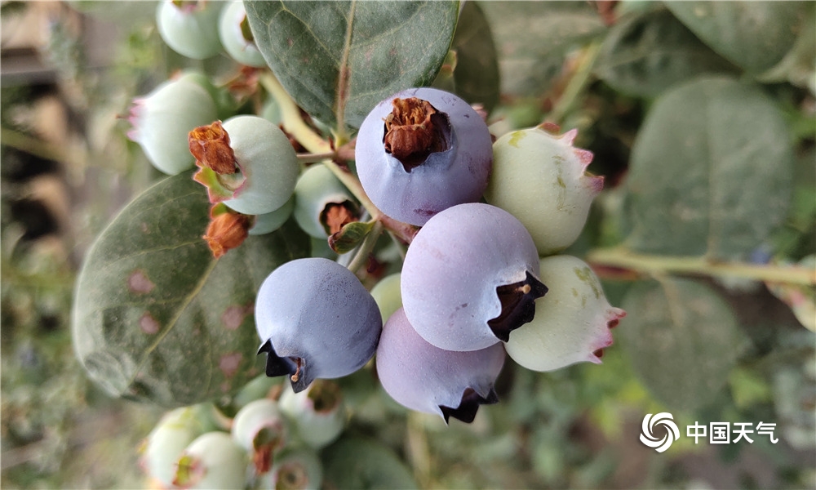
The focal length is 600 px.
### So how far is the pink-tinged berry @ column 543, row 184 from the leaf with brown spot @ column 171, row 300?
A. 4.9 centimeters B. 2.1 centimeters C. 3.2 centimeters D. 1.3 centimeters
A.

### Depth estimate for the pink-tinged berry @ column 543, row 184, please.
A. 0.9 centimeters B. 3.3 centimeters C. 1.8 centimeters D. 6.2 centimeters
D.

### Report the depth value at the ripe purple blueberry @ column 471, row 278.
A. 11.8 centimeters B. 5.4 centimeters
B.

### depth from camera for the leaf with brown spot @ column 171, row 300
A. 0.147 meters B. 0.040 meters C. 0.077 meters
C.

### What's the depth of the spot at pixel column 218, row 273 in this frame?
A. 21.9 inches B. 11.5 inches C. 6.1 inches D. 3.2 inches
D.

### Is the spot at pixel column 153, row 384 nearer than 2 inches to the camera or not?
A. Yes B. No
B.

